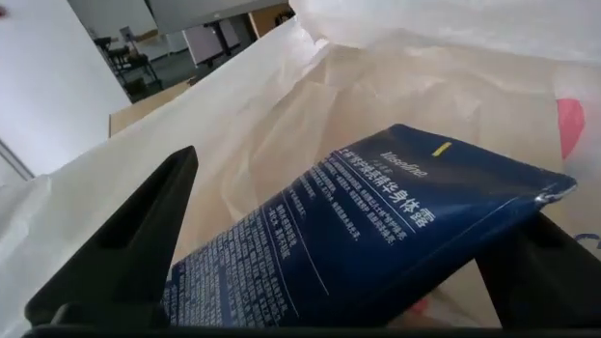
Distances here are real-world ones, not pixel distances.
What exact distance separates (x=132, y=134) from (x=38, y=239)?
0.233 ft

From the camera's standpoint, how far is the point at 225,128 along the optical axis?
0.625ft

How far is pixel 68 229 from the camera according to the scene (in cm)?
16.5

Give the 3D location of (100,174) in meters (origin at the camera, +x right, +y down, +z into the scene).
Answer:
(-0.111, 0.003, 0.172)

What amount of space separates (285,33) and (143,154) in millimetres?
111

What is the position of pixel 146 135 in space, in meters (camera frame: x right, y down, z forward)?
(-0.090, -0.019, 0.182)

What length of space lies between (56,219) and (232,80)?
0.122 meters

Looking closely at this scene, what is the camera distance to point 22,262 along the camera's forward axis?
0.155 metres

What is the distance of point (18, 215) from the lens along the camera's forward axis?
157mm

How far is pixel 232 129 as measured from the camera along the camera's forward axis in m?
0.191

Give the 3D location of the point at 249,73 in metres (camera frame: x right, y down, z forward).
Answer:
(-0.031, -0.057, 0.190)

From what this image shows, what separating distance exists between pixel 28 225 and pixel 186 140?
89 millimetres

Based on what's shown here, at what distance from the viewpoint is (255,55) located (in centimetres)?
19.2

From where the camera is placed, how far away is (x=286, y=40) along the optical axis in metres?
0.192

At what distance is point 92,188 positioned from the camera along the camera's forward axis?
0.560 ft

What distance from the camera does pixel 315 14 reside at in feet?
0.544
